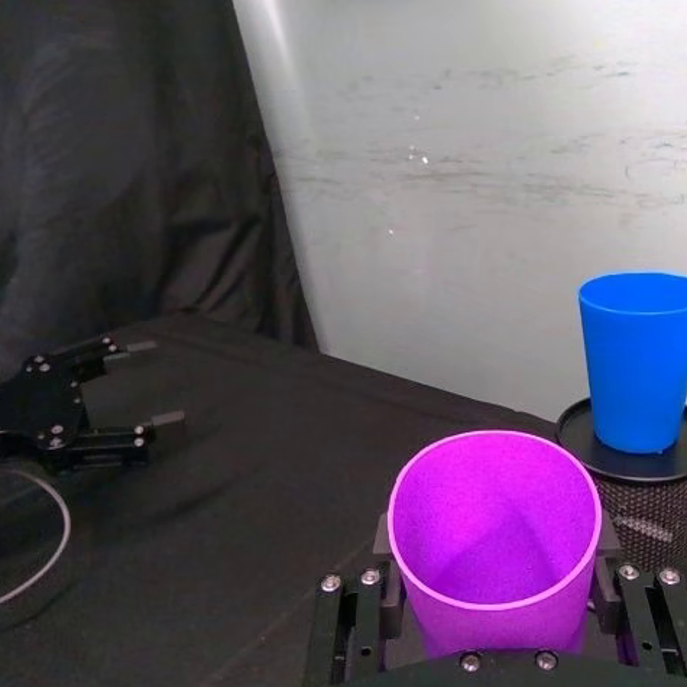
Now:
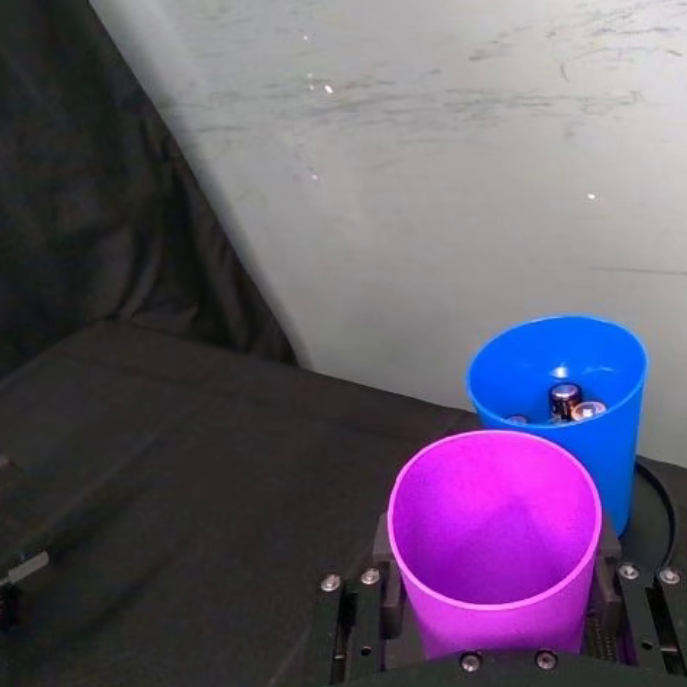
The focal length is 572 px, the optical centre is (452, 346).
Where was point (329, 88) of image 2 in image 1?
[425, 160]
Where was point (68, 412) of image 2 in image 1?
[148, 370]
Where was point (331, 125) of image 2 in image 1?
[419, 189]
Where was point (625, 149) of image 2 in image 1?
[669, 240]
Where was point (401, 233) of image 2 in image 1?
[457, 290]
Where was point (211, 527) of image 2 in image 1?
[283, 461]
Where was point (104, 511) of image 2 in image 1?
[182, 440]
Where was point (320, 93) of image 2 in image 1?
[416, 162]
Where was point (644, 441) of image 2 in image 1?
hidden
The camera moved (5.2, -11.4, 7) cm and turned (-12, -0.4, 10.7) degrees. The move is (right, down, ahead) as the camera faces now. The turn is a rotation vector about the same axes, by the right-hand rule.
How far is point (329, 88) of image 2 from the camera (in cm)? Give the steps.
Match in image 1: (425, 160)
Lens distortion: small
Corrected for the turn = (425, 160) rotated by (12, 0.4, -10.7) degrees = (377, 26)
Parallax in y = 26 − 88 = -62 px
Pixels from centre = 26 − 346 = -320 px
Depth = (focal length × move down − pixels from centre × move ahead) ÷ parallax = (572 × (-11.4) − (-320) × 7) ÷ (-62) = (-6520.8 − (-2240)) ÷ (-62) = -4280.8 ÷ (-62) = 69.0 cm
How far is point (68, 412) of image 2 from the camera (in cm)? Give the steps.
Match in image 1: (148, 370)
Lens distortion: small
Corrected for the turn = (148, 370) rotated by (12, 0.4, -10.7) degrees = (151, 306)
Parallax in y = 306 − 412 = -106 px
Pixels from centre = 306 − 346 = -40 px
Depth = (focal length × move down − pixels from centre × move ahead) ÷ parallax = (572 × (-11.4) − (-40) × 7) ÷ (-106) = (-6520.8 − (-280)) ÷ (-106) = -6240.8 ÷ (-106) = 58.9 cm
